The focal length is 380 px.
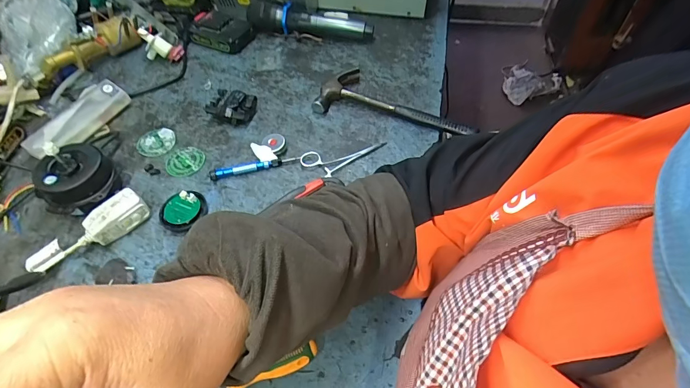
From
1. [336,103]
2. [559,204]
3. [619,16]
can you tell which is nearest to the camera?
[559,204]

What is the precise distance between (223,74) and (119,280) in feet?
1.29

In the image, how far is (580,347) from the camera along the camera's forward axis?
0.18 meters

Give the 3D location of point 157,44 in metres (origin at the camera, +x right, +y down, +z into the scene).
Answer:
(-0.337, -0.267, 0.680)

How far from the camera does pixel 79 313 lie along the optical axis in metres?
0.15

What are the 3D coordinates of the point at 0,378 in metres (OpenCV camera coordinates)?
(-0.121, 0.065, 0.133)

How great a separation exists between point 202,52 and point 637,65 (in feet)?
2.23

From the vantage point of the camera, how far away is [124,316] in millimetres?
165

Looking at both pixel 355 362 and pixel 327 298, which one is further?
pixel 355 362

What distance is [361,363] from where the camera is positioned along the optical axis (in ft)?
1.24

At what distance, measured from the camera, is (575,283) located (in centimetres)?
19.1

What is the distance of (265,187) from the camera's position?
1.675ft

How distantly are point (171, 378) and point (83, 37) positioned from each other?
27.35 inches

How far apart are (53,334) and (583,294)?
232 millimetres

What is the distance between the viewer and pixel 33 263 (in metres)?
0.42

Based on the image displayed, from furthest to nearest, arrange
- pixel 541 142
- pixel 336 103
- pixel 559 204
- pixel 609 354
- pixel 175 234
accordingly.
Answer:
pixel 336 103 > pixel 175 234 > pixel 541 142 > pixel 559 204 > pixel 609 354

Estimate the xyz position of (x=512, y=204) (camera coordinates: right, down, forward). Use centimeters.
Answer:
(11.6, 0.8, 26.3)

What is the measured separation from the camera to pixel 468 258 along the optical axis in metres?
0.32

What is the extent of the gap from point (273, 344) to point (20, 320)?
0.12 m

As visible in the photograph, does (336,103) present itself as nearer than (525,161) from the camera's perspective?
No

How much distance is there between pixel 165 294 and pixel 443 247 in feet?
0.76

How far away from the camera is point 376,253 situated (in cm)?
31.5

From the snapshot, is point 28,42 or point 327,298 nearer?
point 327,298
